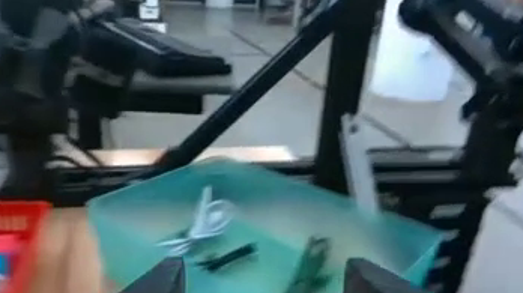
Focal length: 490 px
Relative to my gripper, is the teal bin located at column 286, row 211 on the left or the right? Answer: Right.
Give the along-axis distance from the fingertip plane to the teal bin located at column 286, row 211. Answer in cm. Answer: About 38.4cm.
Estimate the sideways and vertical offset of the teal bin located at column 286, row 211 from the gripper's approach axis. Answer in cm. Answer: Right by 5.6cm, then down by 13.9cm.
